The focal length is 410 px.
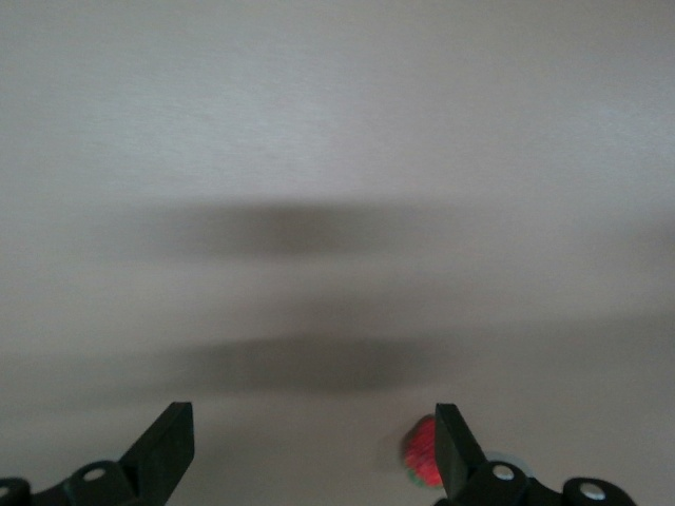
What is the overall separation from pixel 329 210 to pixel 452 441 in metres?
0.14

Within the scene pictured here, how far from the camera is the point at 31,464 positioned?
0.749 ft

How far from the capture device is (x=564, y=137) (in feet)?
0.78

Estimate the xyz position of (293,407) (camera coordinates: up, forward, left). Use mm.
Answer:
(-90, 245, 28)

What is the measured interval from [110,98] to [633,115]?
0.29 meters

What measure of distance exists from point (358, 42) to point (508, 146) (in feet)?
0.33

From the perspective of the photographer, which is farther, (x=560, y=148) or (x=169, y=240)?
(x=560, y=148)

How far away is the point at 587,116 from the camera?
0.24m

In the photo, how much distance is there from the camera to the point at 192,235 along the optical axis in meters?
0.22

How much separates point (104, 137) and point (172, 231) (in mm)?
56

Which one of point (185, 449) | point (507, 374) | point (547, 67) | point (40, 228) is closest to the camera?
point (185, 449)

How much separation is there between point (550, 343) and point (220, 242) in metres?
0.21

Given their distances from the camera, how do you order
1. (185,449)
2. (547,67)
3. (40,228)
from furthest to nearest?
(547,67) > (40,228) > (185,449)

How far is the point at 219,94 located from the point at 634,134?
24.1cm

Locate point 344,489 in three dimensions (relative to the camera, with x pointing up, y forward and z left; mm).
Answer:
(-150, 262, -2)

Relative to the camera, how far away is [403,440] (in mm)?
261

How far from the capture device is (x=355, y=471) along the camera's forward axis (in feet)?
0.85

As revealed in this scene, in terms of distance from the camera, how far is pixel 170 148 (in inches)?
8.17

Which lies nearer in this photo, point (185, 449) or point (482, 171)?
point (185, 449)

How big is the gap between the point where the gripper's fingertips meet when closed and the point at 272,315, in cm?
7.9

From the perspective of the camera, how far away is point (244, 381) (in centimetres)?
23.7

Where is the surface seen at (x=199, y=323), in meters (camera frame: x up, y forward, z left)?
(-0.036, 0.227, 0.078)

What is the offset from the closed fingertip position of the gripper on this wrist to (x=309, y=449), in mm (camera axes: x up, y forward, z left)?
(-57, 88, 9)

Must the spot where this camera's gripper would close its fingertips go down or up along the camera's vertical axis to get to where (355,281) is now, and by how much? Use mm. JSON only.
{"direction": "up", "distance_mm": 48}

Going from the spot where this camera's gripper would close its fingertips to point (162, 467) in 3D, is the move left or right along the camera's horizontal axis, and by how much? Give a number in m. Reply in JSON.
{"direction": "left", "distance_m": 0.045}

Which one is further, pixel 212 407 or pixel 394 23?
pixel 212 407

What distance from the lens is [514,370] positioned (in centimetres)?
26.3
